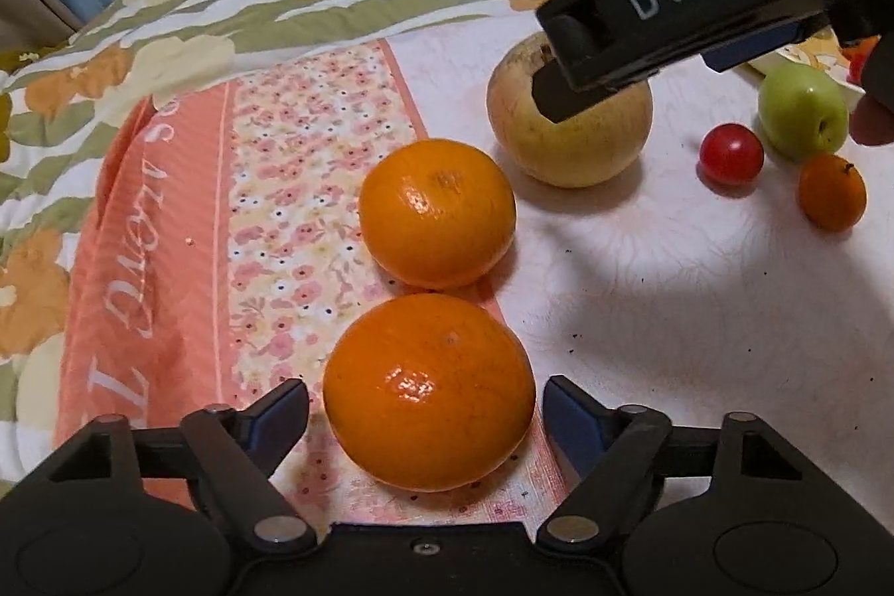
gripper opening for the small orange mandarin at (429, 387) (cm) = 5.7
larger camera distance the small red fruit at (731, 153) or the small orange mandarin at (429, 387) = small red fruit
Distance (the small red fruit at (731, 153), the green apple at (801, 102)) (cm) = 5.6
